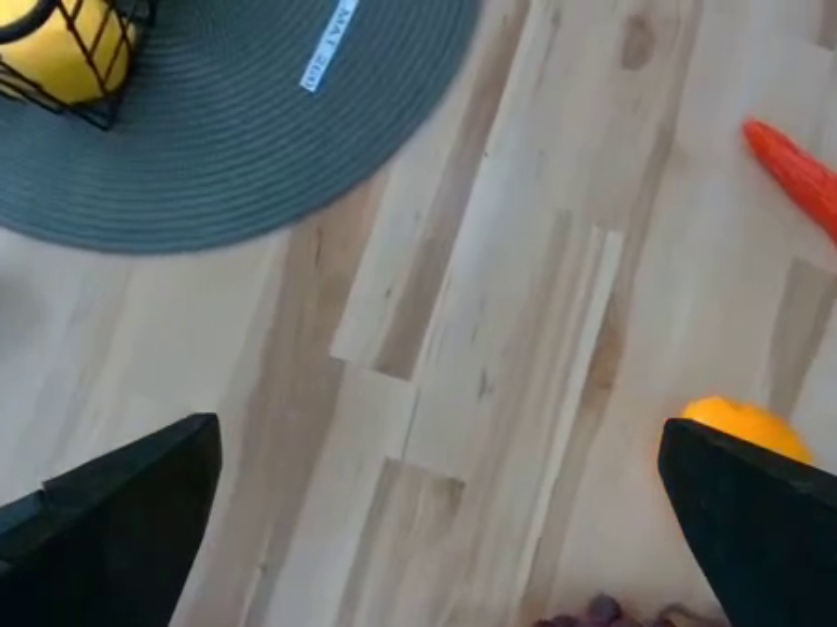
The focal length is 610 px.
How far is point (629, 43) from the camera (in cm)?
33.3
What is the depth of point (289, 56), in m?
0.321
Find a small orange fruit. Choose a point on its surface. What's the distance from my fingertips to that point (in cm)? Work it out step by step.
Where the fingertips would meet: pixel (455, 447), depth: about 11.0 cm
Small orange fruit: pixel (737, 418), depth: about 27.6 cm
Forward = object depth - fingertip depth = 27.6 - 11.0 = 16.6 cm
Right of the fingertips: about 14.5 cm
Down from the fingertips: about 1.6 cm
Total distance = sqrt(forward^2 + right^2 + down^2) = sqrt(16.6^2 + 14.5^2 + 1.6^2) = 22.1 cm
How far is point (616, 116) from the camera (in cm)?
32.9
